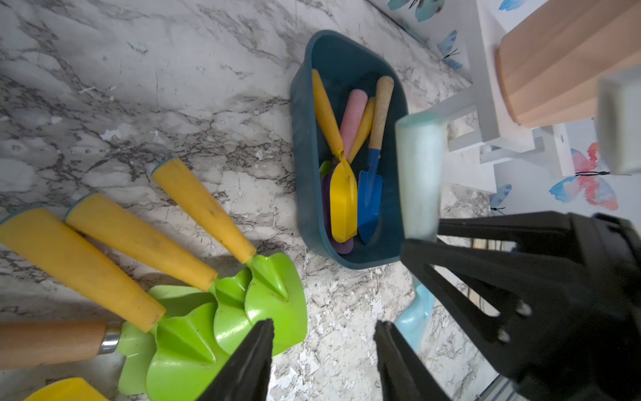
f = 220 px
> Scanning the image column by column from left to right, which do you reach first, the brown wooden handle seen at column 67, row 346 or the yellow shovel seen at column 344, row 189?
the brown wooden handle
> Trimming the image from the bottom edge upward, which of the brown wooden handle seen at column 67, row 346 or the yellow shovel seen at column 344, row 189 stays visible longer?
the yellow shovel
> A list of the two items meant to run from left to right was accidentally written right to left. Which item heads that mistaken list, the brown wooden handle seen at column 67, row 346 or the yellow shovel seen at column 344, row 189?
the yellow shovel
